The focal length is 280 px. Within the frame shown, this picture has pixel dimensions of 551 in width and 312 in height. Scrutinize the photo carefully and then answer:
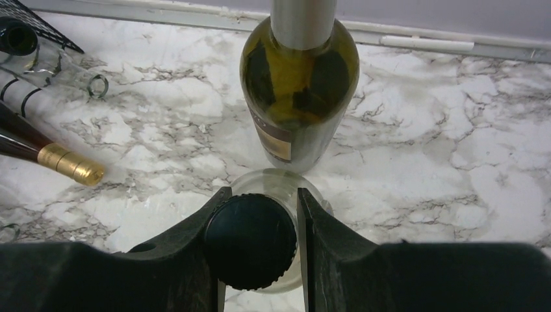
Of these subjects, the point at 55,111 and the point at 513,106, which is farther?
the point at 55,111

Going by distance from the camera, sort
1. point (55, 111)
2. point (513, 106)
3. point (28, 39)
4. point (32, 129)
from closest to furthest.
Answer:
point (28, 39), point (32, 129), point (513, 106), point (55, 111)

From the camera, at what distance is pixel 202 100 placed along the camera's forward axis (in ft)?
1.215

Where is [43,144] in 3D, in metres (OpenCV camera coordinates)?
(-0.264, -0.015, 0.315)

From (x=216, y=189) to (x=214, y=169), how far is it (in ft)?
0.083

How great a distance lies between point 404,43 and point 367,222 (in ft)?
0.796

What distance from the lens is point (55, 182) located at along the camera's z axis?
1.164ft

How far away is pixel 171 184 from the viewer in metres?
0.348

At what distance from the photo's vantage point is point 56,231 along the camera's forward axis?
34.1cm

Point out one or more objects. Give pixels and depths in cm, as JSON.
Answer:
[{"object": "standing green bottle", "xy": [299, 78], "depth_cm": 14.3}]

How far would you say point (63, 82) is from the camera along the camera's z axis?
383 mm

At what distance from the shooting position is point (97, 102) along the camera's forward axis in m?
0.377

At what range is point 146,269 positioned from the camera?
0.047m

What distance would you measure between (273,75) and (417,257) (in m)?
0.129

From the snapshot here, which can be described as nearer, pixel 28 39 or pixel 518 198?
pixel 28 39

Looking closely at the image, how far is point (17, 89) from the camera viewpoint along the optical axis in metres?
0.384

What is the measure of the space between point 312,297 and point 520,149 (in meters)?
0.382

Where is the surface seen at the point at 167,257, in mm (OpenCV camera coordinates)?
(-24, 22, 61)
